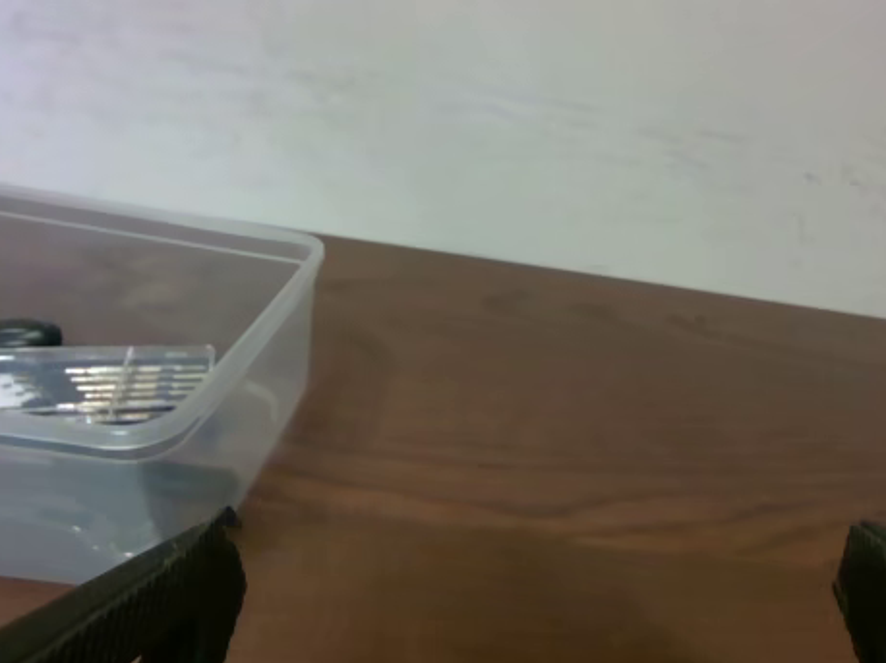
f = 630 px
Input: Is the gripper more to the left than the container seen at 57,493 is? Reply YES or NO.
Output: NO
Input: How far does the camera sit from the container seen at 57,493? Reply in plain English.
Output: Estimated at 0.225 m.
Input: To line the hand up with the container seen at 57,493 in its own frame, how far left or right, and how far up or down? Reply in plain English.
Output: Shift 0.173 m left and 0.071 m down.
